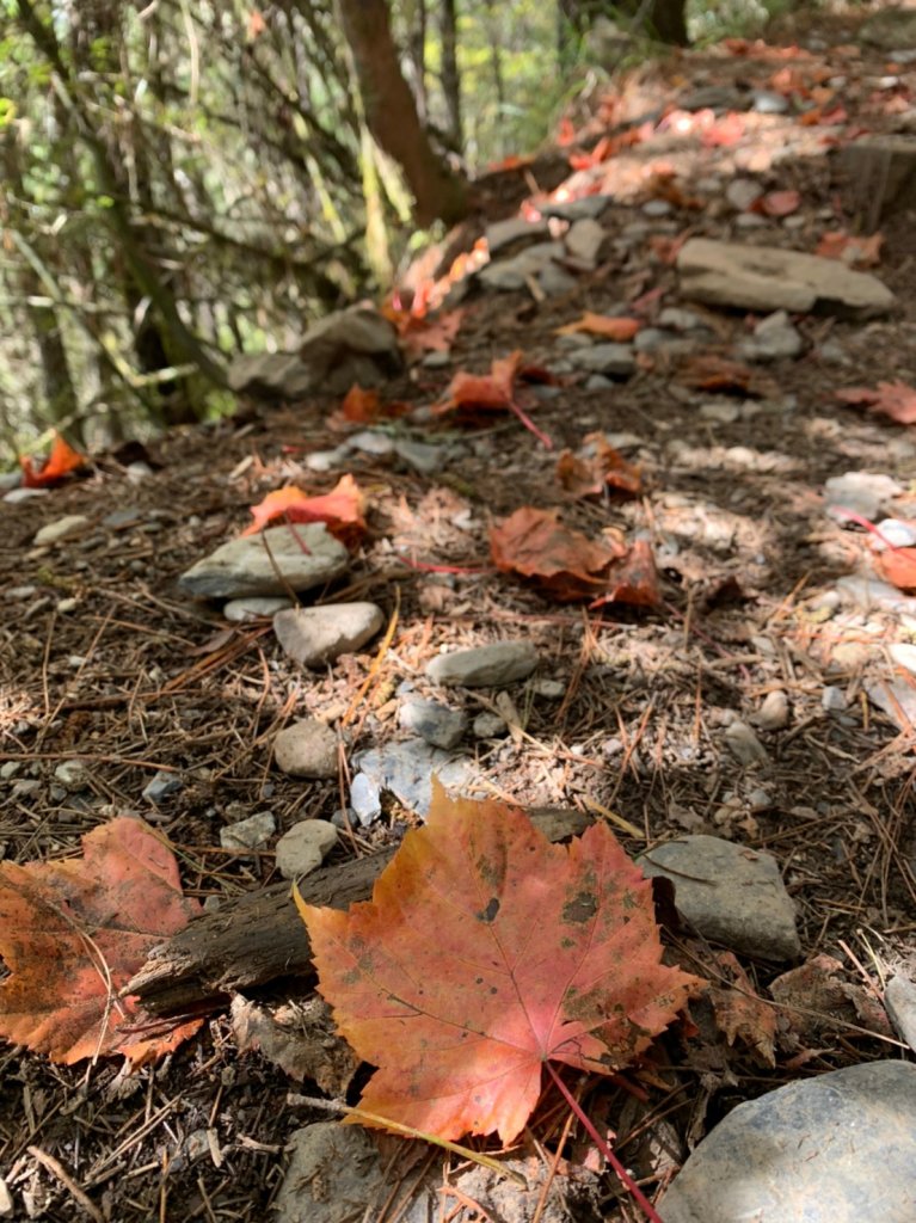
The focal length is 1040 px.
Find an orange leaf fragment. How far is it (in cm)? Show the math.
Pixel: (493, 966)
Endpoints: (339, 1025), (651, 911)
Span in the image = √((651 - 339)² + (1025 - 911)²) = 332 px
True span ≈ 8.8 cm
Depth = focal length · true span / span in the image = 1040 · 8.8 / 332 = 27.6 cm
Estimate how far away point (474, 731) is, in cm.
40.0
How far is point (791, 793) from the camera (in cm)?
38.0
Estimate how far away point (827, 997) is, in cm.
30.6
